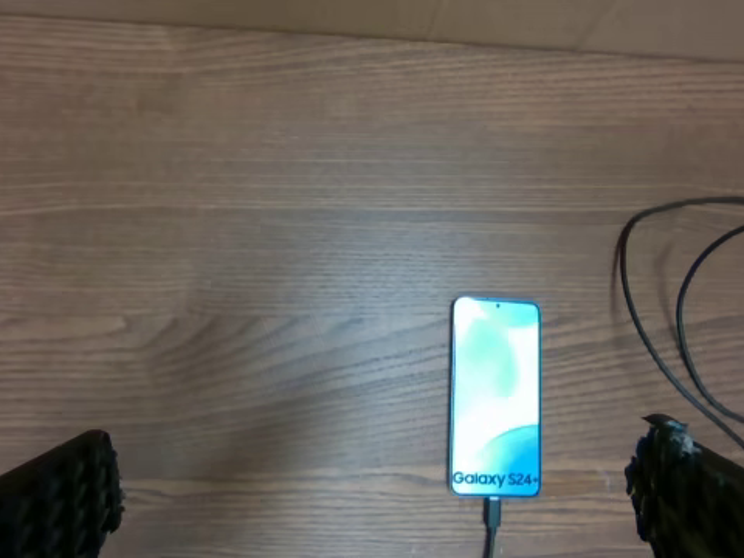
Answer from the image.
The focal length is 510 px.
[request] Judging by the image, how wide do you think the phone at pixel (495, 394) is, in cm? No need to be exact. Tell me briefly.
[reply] Approximately 7 centimetres.
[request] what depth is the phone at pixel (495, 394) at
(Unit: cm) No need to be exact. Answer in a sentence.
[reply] It's about 41 centimetres away.
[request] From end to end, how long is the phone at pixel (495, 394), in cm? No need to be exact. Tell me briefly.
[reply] Probably 16 centimetres.
